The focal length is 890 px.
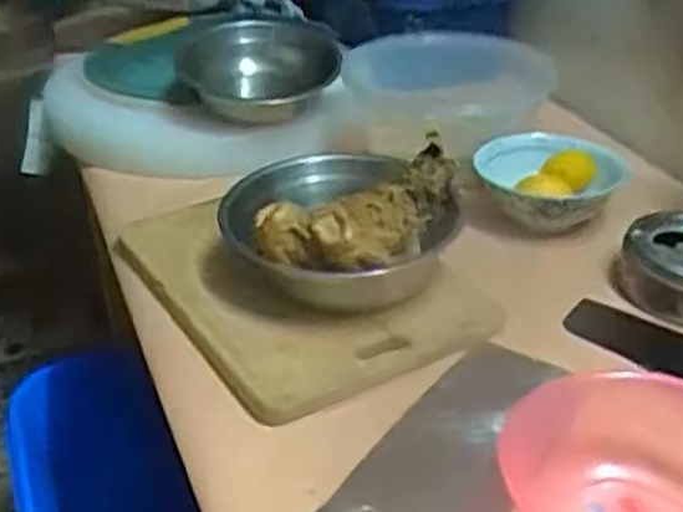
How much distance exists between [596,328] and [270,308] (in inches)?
11.32

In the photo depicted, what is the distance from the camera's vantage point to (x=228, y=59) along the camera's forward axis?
1.12 m

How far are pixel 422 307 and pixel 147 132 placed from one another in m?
0.49

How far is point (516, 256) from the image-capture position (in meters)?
0.85

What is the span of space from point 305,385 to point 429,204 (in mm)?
197

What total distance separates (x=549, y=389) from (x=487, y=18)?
909mm

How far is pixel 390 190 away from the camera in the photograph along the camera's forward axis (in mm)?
772

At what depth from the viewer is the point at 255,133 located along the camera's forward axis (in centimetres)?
102.9

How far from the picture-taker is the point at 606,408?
609 millimetres

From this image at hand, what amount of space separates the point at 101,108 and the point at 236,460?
0.57 metres

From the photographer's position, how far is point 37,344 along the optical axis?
5.506 feet

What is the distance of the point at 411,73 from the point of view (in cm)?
114.5

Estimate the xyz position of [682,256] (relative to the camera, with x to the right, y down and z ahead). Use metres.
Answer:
(0.300, 0.001, 0.789)

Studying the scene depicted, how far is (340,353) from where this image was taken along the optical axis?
0.72m

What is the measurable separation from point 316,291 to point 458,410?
5.98 inches

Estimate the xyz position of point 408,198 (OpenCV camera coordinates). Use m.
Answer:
(0.057, -0.049, 0.756)

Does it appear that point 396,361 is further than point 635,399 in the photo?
Yes

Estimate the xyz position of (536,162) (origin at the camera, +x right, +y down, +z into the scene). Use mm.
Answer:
(205, -99, 940)

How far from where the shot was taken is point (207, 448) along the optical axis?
70.8 cm

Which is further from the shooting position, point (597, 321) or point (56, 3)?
point (56, 3)

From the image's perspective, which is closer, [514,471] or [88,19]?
[514,471]

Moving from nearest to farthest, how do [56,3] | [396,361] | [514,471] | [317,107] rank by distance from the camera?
[514,471] < [396,361] < [317,107] < [56,3]

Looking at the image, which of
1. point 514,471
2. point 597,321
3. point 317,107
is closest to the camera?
point 514,471
